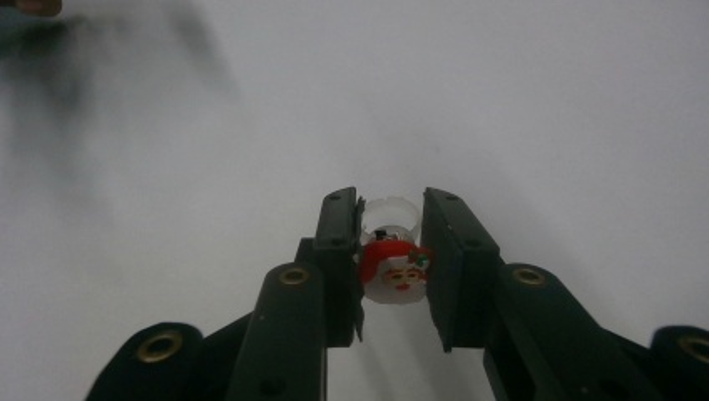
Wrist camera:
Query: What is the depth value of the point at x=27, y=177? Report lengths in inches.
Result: The point at x=27, y=177 sits about 7.6 in away.
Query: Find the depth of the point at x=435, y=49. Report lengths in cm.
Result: 23.5 cm from the camera.
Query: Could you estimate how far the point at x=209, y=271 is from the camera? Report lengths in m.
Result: Close to 0.167 m.
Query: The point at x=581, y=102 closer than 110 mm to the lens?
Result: no
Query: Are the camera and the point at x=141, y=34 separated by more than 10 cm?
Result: yes
